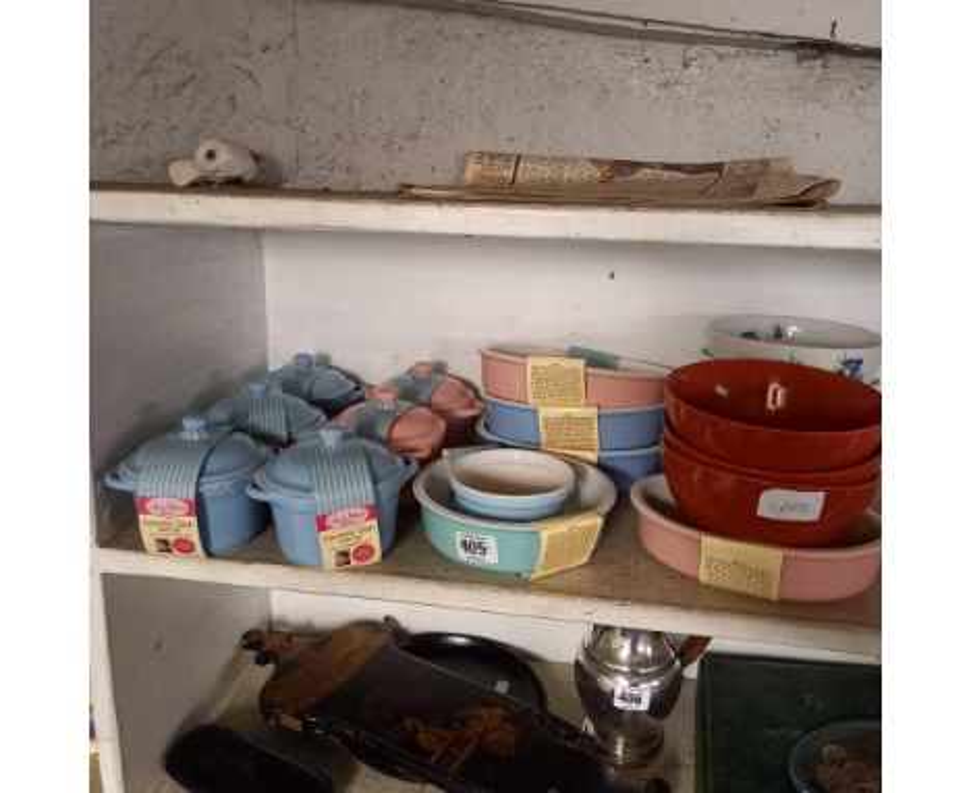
The real-world distance between the blue casserole lid located at column 214, row 466 and the white ceramic bowl located at column 797, row 343 is approximately 541 mm.
Of the pink oval dish located at column 795, row 561 and the blue oval dish located at column 606, row 424, the one sitting further away is the blue oval dish.
Of the white ceramic bowl located at column 797, row 343 and the spot at column 714, row 594, nearest the camera position is the spot at column 714, row 594.
